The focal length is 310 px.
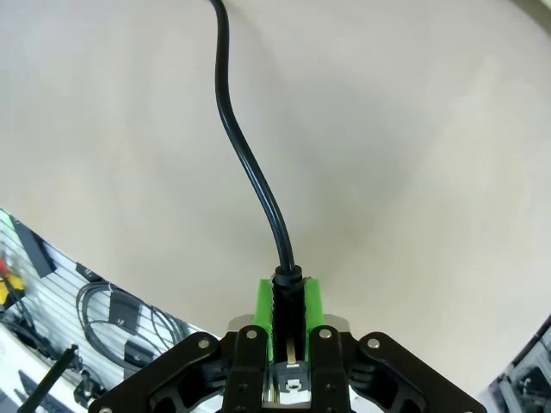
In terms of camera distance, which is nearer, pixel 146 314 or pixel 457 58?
pixel 457 58

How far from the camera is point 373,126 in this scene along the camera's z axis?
0.214m

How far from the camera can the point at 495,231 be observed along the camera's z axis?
0.225 m

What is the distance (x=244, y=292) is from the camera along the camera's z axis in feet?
0.905

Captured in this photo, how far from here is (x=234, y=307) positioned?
284 millimetres

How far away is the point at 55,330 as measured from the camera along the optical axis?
22.73 inches

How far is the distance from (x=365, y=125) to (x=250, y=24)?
11.3 centimetres

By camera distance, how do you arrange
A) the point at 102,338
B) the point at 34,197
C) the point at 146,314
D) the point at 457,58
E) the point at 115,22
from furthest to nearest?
the point at 102,338 → the point at 146,314 → the point at 34,197 → the point at 115,22 → the point at 457,58

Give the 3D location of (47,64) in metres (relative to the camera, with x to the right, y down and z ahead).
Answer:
(-0.230, -0.149, 0.228)

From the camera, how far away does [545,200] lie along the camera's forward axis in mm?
207

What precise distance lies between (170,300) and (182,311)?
17mm

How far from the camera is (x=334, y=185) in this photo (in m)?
0.233

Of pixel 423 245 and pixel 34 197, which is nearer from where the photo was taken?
pixel 423 245

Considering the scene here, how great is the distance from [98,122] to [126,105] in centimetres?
3.5

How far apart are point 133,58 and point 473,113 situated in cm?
27.6

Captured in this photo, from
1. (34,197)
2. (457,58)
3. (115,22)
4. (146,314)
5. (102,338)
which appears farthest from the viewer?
(102,338)

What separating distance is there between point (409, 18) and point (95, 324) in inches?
26.76

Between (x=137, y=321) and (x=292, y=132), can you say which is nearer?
(x=292, y=132)

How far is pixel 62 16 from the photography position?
210mm

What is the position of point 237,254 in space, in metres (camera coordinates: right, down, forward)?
(-0.033, 0.035, 0.264)

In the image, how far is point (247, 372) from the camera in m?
0.082

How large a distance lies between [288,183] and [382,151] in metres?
0.075

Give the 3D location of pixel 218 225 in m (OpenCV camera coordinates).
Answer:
(-0.048, 0.010, 0.258)
